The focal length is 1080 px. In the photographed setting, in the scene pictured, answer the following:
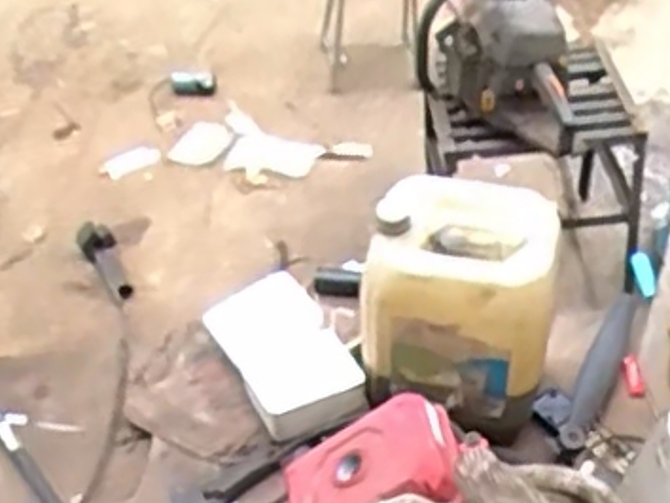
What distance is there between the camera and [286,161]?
2.46m

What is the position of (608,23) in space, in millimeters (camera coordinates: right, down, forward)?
(716, -598, 2784)

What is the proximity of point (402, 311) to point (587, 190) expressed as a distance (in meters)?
0.88

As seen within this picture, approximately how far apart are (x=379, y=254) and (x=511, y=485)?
859 millimetres

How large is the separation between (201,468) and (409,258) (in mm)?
480

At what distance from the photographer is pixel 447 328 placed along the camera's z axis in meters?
1.51

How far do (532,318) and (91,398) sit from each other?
0.83 m

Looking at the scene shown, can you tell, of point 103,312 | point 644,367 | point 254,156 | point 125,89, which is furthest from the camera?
point 125,89

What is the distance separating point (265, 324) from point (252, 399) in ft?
0.58

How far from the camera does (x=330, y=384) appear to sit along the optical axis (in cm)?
180.3

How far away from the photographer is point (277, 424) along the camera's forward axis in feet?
5.38

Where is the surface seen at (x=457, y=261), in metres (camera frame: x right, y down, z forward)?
(0.174, 0.015, 1.520)

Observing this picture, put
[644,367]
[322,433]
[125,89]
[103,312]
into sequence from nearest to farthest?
[322,433], [644,367], [103,312], [125,89]

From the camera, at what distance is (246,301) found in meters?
1.85

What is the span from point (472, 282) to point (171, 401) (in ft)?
1.90

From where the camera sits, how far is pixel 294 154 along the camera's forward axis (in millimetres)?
2469

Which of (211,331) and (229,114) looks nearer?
(211,331)

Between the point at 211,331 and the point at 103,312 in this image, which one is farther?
the point at 103,312

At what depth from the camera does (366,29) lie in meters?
2.90

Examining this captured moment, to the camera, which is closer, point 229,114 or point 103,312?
point 103,312

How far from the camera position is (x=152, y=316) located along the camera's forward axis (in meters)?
2.21

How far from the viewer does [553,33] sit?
1.73 meters

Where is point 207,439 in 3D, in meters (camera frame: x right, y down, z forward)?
(-0.198, 0.295, 1.706)
